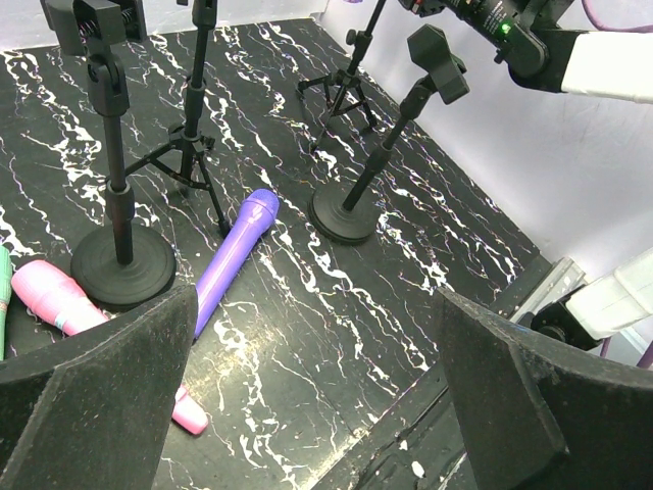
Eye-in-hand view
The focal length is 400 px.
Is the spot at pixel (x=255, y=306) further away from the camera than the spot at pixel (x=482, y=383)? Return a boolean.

true

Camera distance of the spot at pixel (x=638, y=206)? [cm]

63.0

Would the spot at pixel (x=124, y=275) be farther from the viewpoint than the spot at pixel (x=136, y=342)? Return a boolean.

true

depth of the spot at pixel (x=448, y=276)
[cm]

62.6

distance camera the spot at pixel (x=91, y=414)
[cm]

8.2

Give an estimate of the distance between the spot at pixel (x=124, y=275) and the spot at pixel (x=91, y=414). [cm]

39.2

